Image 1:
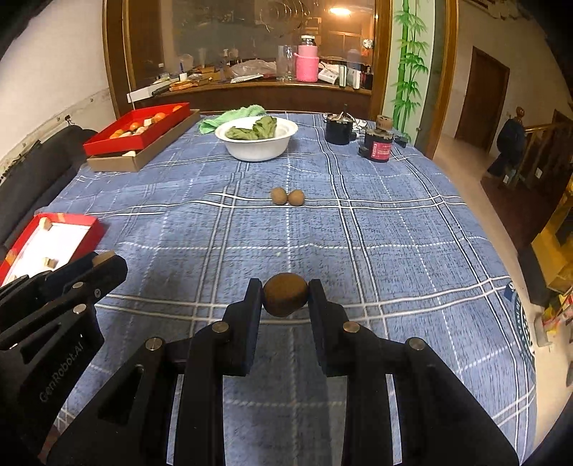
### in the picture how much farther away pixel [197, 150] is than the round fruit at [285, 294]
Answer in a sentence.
Depth difference is 32 cm.

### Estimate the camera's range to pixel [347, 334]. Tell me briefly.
Depth: 7 cm.

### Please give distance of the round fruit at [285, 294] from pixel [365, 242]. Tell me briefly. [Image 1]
Straight line: 16 cm.

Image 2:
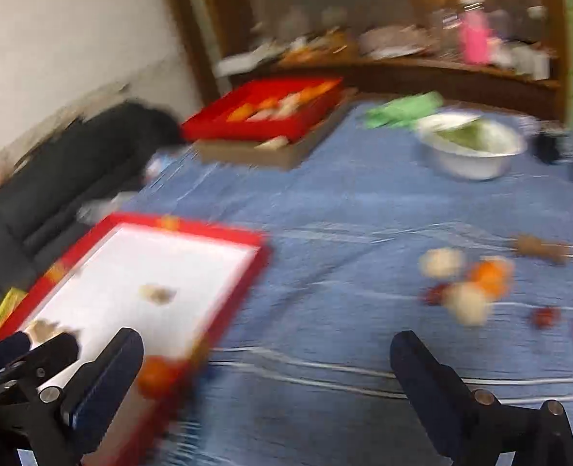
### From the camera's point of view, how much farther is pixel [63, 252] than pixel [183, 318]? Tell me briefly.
Close to 62 cm.

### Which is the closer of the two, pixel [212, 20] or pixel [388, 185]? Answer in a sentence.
It's pixel [388, 185].

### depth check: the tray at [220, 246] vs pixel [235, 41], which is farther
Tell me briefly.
pixel [235, 41]

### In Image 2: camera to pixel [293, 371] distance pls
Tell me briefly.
Roughly 19 cm from the viewpoint.

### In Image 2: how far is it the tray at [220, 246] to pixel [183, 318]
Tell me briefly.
~9 cm

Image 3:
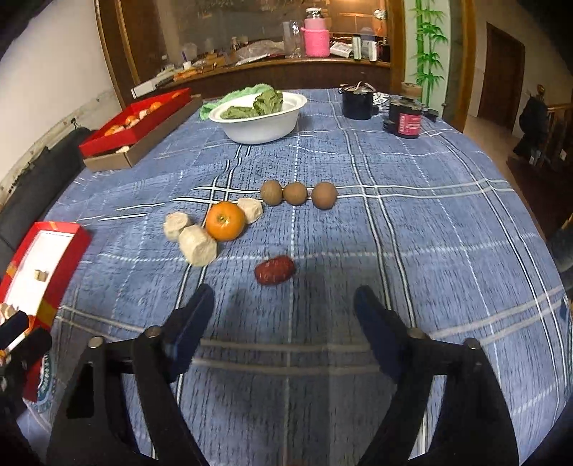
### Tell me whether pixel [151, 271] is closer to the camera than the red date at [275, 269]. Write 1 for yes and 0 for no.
0

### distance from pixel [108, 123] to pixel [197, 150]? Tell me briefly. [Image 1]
140 cm

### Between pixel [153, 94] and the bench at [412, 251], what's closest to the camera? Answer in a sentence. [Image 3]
The bench at [412, 251] is closer.

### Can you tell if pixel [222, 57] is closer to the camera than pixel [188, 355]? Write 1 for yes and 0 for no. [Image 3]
0

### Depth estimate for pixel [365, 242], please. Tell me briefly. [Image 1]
Around 24 cm.

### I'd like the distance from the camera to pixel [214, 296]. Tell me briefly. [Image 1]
19 cm from the camera.

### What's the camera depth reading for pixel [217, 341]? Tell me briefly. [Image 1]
Depth: 7 cm.

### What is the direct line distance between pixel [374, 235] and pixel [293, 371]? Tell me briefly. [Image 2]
~16 cm

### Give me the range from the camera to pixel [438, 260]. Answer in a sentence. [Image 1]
That's 22 cm.

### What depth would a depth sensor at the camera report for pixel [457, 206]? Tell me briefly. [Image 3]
Maybe 18 cm.

